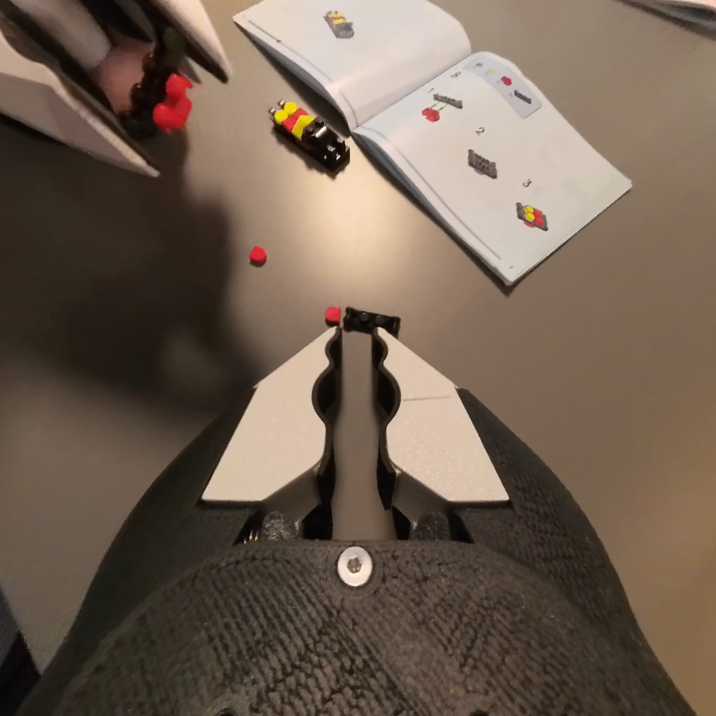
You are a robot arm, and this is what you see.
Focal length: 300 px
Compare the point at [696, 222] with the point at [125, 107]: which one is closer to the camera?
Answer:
point at [125, 107]
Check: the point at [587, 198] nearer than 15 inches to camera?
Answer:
Yep.
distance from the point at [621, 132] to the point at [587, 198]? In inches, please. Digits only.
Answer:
2.3
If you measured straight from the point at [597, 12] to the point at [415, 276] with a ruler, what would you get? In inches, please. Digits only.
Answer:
9.7
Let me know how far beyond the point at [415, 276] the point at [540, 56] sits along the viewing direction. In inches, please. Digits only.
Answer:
1.5
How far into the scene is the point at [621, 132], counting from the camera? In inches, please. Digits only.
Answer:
7.3
